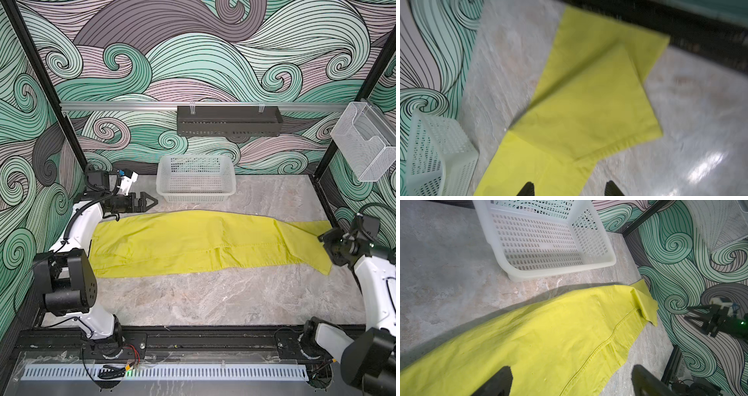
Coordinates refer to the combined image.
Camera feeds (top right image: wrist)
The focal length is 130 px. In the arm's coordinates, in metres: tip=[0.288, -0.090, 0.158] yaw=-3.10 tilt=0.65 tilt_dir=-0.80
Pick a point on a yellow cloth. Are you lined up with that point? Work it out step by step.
Yellow cloth: pixel (588, 100)
Going straight down, the gripper lands at: (605, 145)
Error right in the picture ≈ -0.030 m
Error up in the picture ≈ 0.076 m
Picture right, in the arm's axes = (cos(yaw), sin(yaw)) = (cos(-3.10), sin(-3.10)) = (-0.999, -0.042)
Picture up, in the arm's axes = (-sin(yaw), cos(yaw)) = (0.042, -0.999)
Move = error right · picture right + error up · picture up = -0.030 · (-0.999, -0.042) + 0.076 · (0.042, -0.999) = (0.033, -0.075) m
New position = tip + move = (0.288, -0.090) + (0.033, -0.075) = (0.321, -0.165) m
Distance to move = √(0.033² + (-0.075)²) = 0.082 m
Lined up (within 0.02 m)? 0.082 ≥ 0.02, so no
